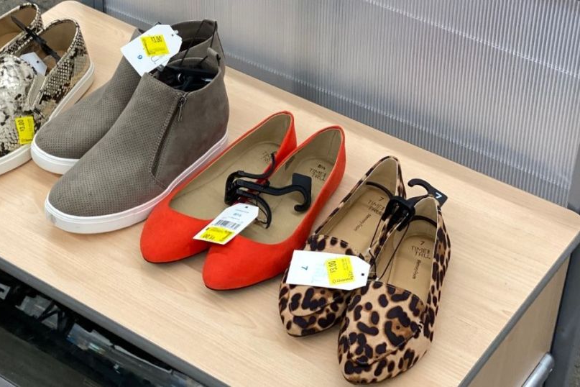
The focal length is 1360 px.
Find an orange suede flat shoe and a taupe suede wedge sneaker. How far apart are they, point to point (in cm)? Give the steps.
Orange suede flat shoe: at (281, 216), depth ≈ 147.6 cm
Taupe suede wedge sneaker: at (109, 104), depth ≈ 155.3 cm
Gap in the image plane ≈ 23.1 cm
Depth gap = 155.3 − 147.6 = 7.7 cm
Distance = √(gap in the image plane² + depth gap²) = √(23.1² + 7.7²) = 24.3 cm
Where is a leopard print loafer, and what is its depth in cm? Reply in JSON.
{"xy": [397, 300], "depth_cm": 130.9}
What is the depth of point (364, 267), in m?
1.349
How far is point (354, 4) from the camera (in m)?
1.583
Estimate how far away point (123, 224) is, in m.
1.475
